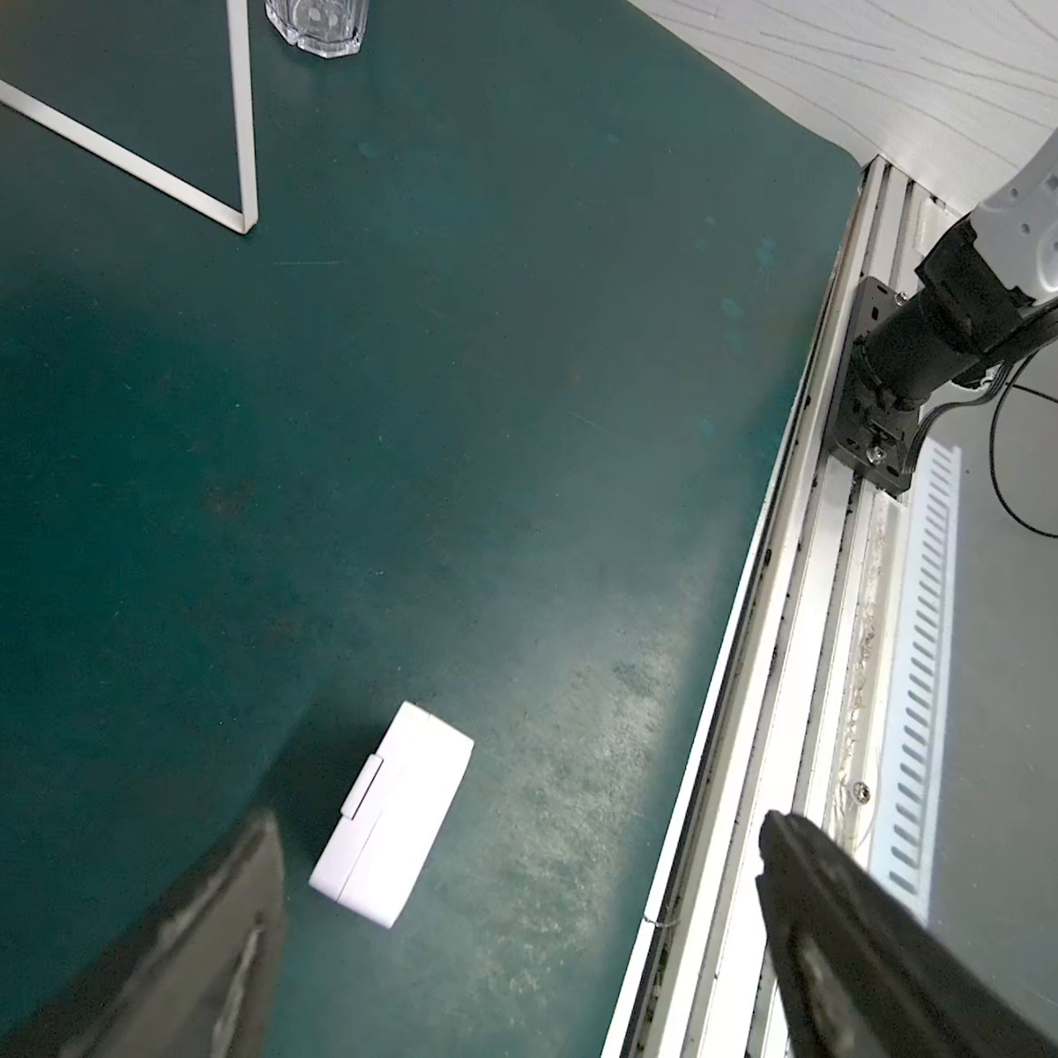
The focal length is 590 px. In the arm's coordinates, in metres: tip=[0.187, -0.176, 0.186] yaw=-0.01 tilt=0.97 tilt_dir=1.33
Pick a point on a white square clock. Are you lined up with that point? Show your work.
White square clock: at (397, 823)
Where the gripper would land if it went straight down: (416, 841)
Offset right in the image ≈ -0.007 m
Offset up in the image ≈ 0.005 m
Image right, in the arm's axes = (cos(yaw), sin(yaw)) = (cos(-0.01), sin(-0.01)) = (1.000, -0.010)
Image up, in the arm's axes = (-sin(yaw), cos(yaw)) = (0.010, 1.000)
Move = offset right · image right + offset up · image up = -0.007 · (1.000, -0.010) + 0.005 · (0.010, 1.000) = (-0.007, 0.005) m
Goal = tip + move = (0.187, -0.176) + (-0.007, 0.005) = (0.180, -0.171) m
Distance to move = √((-0.007)² + 0.005²) = 0.009 m
Lined up (within 0.02 m)? 0.009 < 0.02, so yes
